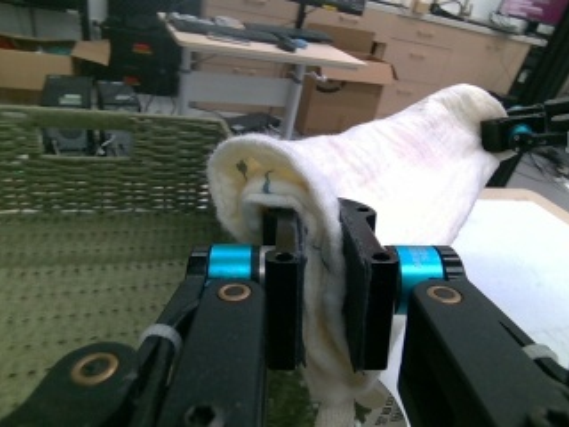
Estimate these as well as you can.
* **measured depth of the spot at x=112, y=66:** 99.5 inches
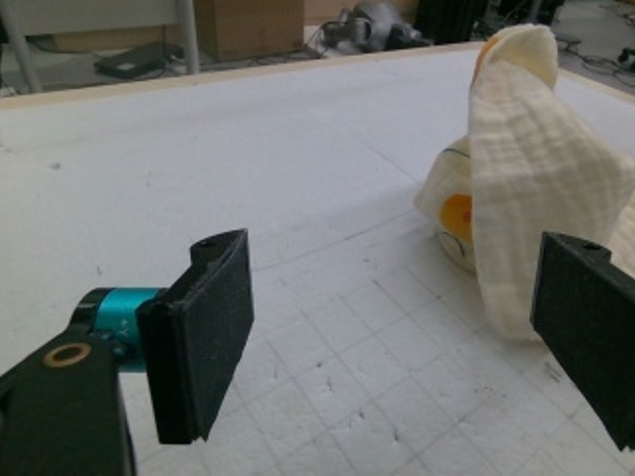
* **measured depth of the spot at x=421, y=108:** 14.7 inches
